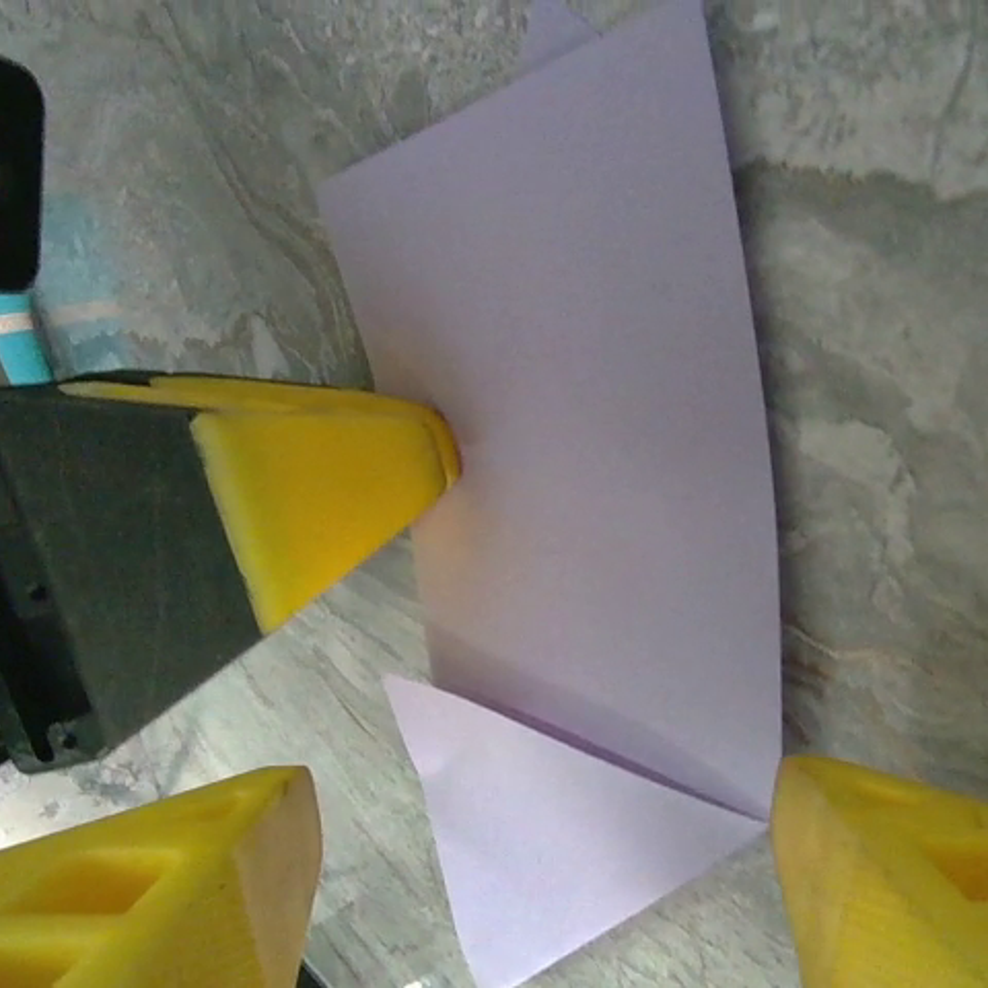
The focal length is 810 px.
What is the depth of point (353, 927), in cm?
33.3
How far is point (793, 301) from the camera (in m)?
0.091
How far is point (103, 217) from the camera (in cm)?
29.1
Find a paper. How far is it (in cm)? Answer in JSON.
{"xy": [542, 262], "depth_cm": 12.1}
